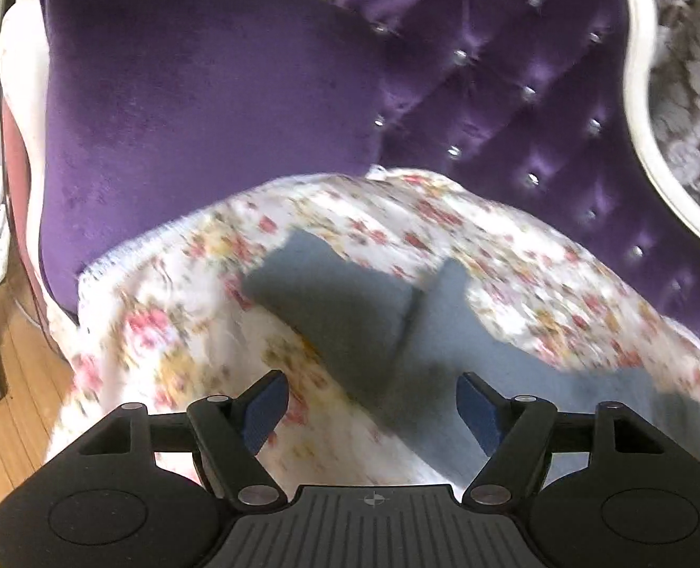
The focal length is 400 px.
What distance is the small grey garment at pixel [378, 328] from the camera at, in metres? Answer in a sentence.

The z-distance from the camera to the small grey garment at pixel [378, 328] is 0.215 m.

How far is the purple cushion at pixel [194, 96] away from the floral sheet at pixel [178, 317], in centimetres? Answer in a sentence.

The actual distance between the purple cushion at pixel [194, 96] and the floral sheet at pixel [178, 317] is close to 13.9 cm.

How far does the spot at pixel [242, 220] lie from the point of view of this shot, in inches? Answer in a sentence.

From the lens, the spot at pixel [242, 220] is about 9.6 in away.

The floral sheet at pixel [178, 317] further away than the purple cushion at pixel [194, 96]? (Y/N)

N

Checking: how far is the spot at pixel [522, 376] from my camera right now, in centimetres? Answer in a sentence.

The spot at pixel [522, 376] has a depth from the camera of 22.3 cm.

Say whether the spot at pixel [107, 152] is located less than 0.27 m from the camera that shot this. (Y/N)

Y

